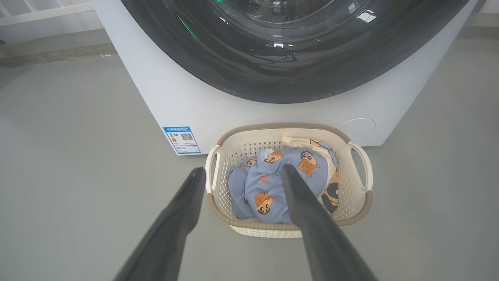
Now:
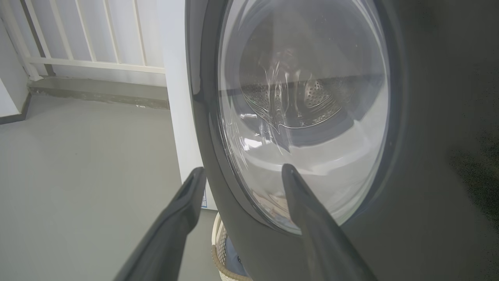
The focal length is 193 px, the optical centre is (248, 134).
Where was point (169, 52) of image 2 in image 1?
out of view
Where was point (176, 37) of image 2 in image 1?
out of view
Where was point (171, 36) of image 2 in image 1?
out of view
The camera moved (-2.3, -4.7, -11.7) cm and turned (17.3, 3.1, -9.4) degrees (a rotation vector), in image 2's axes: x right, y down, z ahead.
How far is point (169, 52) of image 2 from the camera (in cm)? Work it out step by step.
Match in image 1: out of view, so can't triangulate
Depth ≈ 37.0 cm
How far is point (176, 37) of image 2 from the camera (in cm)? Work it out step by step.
Match in image 1: out of view, so can't triangulate
Depth ≈ 35.7 cm
